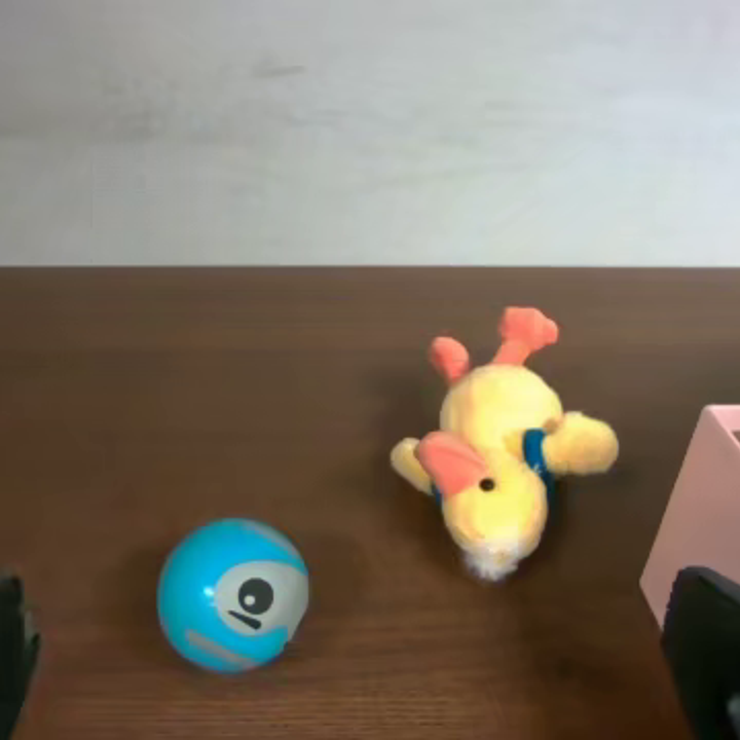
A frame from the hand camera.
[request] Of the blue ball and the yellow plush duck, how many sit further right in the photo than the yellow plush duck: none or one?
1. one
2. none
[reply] 2.
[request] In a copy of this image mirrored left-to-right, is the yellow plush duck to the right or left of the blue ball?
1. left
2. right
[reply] 1.
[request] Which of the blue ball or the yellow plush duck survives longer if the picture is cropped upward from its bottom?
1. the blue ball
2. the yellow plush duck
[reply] 2.
